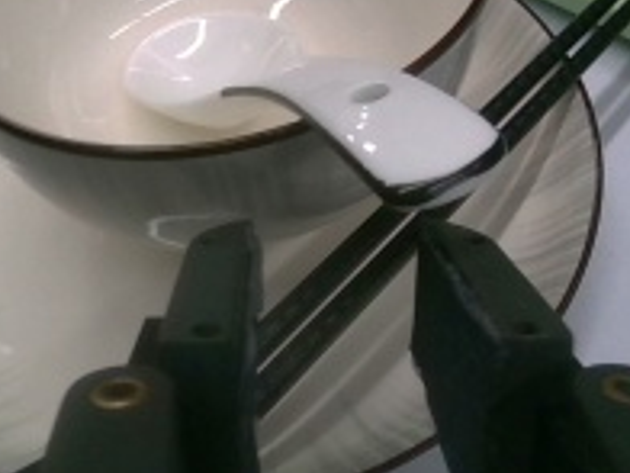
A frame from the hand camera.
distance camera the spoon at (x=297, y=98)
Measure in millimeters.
approx. 107 millimeters
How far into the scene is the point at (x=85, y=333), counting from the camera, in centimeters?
approx. 16.5 centimeters
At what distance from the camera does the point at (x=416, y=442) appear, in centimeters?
approx. 12.9 centimeters
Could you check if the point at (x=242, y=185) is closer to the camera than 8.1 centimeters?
no
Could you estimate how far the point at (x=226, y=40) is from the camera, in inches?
approx. 7.2 inches
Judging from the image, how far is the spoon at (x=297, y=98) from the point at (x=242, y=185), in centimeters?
approx. 1.8 centimeters
